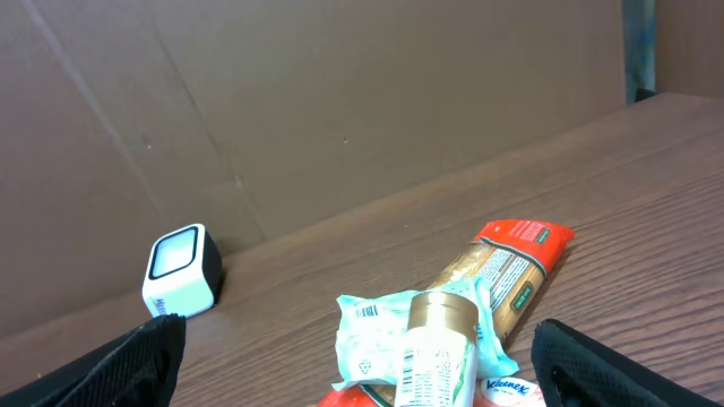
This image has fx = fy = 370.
[INFO] axial distance tip to the packet at (373, 323) (millimetres): 151
[INFO] the packet at (373, 323) offset left or right (millimetres): right by 11
